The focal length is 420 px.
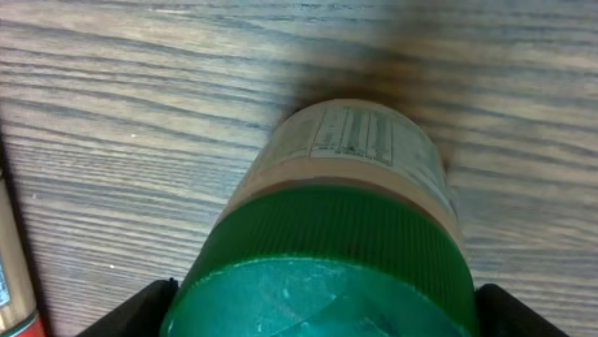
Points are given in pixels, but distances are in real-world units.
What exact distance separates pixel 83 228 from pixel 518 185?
0.591 ft

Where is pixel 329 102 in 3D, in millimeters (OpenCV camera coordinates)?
(10, -22, 140)

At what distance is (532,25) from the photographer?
0.120 metres

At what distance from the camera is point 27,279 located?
0.687 feet

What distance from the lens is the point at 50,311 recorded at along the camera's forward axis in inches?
8.88

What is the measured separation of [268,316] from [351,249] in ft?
0.065

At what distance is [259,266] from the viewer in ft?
0.246

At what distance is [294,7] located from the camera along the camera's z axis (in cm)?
13.2

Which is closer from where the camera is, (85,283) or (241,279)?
(241,279)

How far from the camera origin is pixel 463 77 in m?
0.131

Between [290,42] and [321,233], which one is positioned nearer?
[321,233]

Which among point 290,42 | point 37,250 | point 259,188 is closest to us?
point 259,188

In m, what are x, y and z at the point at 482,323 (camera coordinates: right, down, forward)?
(0.038, 0.032, 0.085)

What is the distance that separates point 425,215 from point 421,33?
6.4 cm

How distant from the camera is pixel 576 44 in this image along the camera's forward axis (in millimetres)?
119

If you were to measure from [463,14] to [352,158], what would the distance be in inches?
2.42

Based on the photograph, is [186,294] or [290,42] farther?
[290,42]

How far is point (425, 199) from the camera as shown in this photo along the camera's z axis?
9.7 centimetres

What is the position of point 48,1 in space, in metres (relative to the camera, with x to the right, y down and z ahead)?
(-0.086, -0.057, 0.148)

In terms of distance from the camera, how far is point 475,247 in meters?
0.159

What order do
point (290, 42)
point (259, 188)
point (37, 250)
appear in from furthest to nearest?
point (37, 250) → point (290, 42) → point (259, 188)

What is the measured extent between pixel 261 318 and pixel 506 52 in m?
0.105

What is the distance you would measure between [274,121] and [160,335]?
8.5 cm
